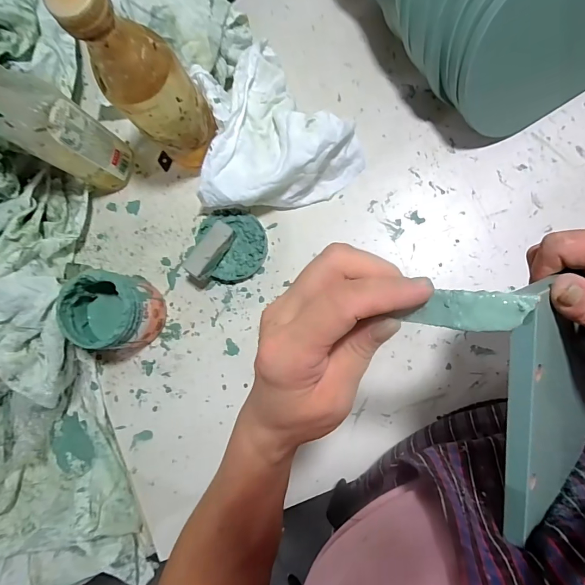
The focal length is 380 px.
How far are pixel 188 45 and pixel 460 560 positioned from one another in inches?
20.13

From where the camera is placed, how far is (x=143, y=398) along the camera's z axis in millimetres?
479

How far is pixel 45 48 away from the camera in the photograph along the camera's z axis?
488 millimetres

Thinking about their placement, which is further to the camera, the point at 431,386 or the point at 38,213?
the point at 38,213

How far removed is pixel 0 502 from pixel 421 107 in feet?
2.27

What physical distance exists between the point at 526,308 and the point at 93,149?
0.45 m

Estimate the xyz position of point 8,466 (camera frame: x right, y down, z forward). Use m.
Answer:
(-0.345, 0.216, 0.507)

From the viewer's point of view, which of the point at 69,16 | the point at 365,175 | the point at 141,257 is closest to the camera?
the point at 69,16

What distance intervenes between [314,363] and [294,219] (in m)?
0.31

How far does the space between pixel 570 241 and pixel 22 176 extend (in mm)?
555

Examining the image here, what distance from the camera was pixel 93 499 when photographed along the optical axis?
451mm

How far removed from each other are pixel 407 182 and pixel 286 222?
151 mm

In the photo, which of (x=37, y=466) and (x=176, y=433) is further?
(x=37, y=466)

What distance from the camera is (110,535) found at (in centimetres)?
43.4

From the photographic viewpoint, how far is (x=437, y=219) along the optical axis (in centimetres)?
42.4

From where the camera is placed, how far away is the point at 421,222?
0.43 metres

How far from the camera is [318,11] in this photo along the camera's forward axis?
0.48 m

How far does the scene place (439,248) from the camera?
421mm

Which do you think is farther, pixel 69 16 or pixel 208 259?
pixel 208 259

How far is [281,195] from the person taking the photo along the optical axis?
442mm

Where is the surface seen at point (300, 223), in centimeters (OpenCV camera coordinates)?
(1.3, -8.2, 46.2)

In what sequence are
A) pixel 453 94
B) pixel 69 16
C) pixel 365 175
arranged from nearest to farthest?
pixel 69 16 → pixel 453 94 → pixel 365 175

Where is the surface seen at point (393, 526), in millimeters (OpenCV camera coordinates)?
(61, 139, 213)
